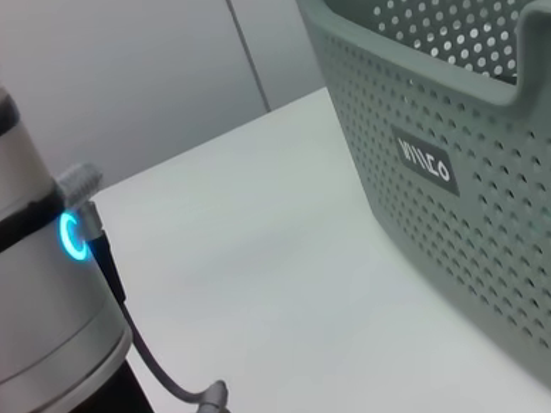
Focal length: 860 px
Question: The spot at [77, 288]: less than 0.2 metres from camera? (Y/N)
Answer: N

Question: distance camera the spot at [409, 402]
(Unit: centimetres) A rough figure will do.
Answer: Looks like 40 centimetres.

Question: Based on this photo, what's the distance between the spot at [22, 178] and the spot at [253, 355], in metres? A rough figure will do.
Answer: That's roughly 0.25 metres.

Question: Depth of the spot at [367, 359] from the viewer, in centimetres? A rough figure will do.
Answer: Approximately 44 centimetres.

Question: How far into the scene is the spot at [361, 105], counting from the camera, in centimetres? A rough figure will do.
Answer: It's 43 centimetres away.

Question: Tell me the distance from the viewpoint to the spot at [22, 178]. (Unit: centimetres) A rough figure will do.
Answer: It's about 25 centimetres away.

